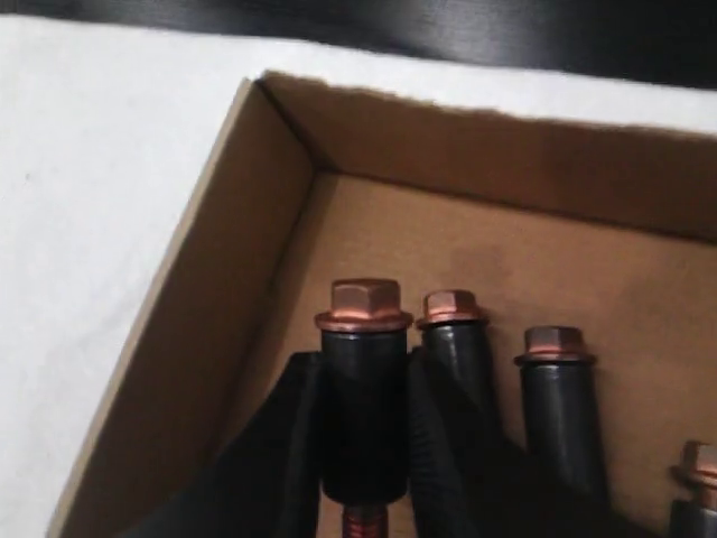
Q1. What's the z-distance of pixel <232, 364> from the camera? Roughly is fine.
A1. Roughly 18 centimeters

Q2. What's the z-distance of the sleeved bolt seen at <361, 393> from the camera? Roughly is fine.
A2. Roughly 10 centimeters

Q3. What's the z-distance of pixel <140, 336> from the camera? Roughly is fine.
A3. Roughly 14 centimeters

